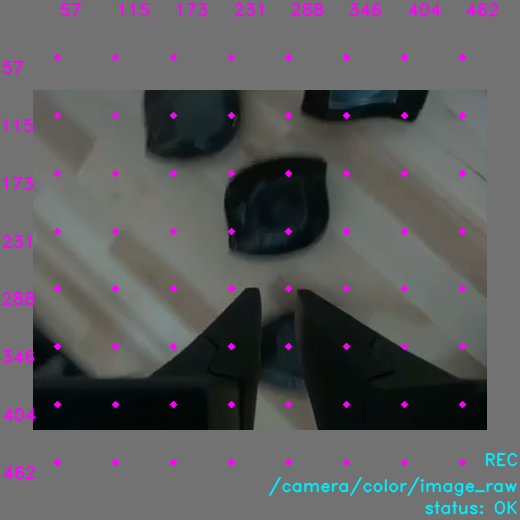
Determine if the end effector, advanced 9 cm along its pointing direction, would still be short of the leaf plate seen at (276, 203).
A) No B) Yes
B
